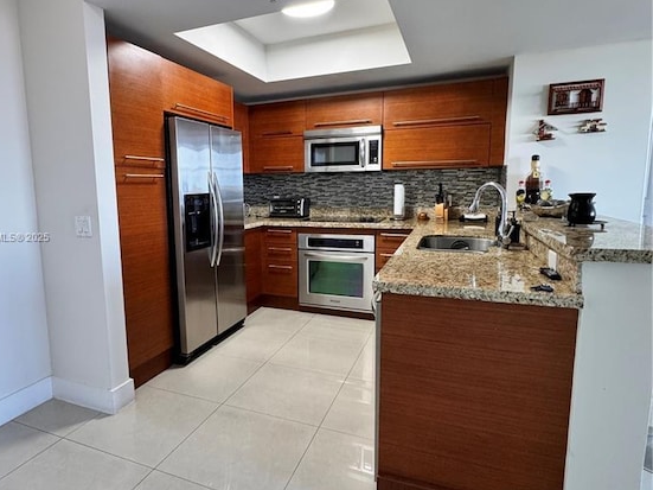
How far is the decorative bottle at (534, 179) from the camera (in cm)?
260.2
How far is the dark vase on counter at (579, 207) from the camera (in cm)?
155.3
